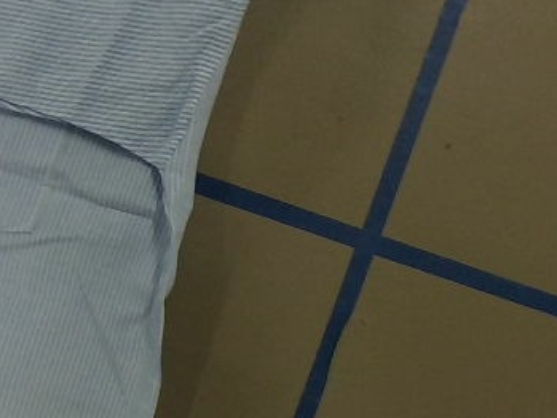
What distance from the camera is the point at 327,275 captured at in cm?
35.7

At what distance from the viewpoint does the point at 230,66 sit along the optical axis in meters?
0.354

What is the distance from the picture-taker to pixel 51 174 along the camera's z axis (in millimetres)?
346

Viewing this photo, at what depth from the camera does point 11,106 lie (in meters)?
0.341

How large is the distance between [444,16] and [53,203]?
20.6 centimetres

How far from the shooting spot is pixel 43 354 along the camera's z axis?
345mm

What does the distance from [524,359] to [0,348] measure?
25.2 cm

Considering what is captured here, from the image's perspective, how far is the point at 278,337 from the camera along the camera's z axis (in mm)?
357

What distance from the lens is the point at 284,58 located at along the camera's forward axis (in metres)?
0.354

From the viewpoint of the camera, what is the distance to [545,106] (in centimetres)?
36.0

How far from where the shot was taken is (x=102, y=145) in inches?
13.66

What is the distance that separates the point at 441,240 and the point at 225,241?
0.105m

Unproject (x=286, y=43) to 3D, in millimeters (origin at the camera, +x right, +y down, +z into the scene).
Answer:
(4, -79, 354)

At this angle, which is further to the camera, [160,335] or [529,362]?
[529,362]

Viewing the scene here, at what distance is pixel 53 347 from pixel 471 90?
0.768ft

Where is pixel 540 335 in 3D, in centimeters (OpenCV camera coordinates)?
(12.9, 6.3, 36.3)

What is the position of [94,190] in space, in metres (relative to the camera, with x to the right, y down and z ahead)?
(-0.086, -0.009, 0.347)

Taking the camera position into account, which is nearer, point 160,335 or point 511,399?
point 160,335

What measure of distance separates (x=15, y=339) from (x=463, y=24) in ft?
0.853

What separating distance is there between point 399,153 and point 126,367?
166 mm
